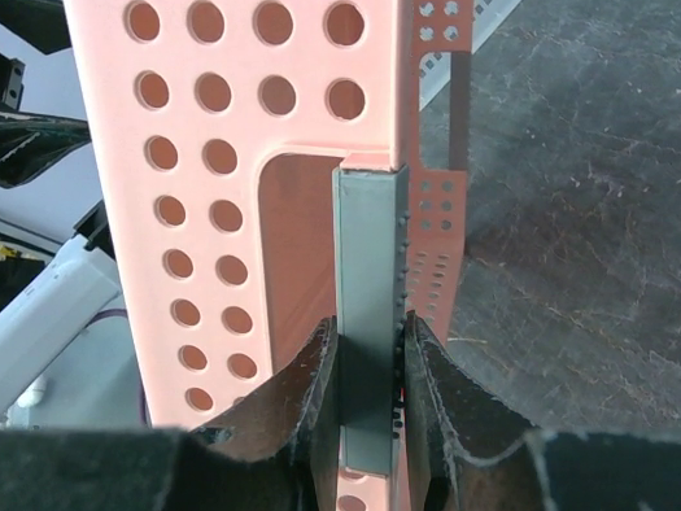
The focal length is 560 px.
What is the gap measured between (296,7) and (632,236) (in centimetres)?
29.0

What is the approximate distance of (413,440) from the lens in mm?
108

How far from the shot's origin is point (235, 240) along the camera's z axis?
140mm

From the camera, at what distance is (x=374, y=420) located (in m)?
0.132

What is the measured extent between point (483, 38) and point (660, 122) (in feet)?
0.648

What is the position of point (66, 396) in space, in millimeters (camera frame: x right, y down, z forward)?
(-376, 195, 795)

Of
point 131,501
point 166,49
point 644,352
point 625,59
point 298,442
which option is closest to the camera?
point 131,501

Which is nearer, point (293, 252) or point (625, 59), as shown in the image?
point (293, 252)

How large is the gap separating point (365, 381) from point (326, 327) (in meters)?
0.016

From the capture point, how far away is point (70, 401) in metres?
0.779

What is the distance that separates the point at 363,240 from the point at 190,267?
0.185 feet

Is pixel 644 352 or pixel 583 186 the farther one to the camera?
pixel 583 186

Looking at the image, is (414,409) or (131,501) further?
(414,409)

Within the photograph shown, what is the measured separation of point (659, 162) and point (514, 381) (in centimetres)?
16.5

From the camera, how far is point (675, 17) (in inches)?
14.48

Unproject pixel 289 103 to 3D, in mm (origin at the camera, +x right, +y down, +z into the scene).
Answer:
(-11, -33, 122)

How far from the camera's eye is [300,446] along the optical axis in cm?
7.1

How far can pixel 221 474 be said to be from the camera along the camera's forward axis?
0.140 feet

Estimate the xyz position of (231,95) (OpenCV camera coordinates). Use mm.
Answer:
(-23, -35, 125)

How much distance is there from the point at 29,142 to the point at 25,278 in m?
0.782

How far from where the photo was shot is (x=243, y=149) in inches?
5.08

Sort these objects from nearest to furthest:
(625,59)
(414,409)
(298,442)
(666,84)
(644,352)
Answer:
(298,442) < (414,409) < (644,352) < (666,84) < (625,59)

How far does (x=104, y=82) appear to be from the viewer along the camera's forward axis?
134 mm
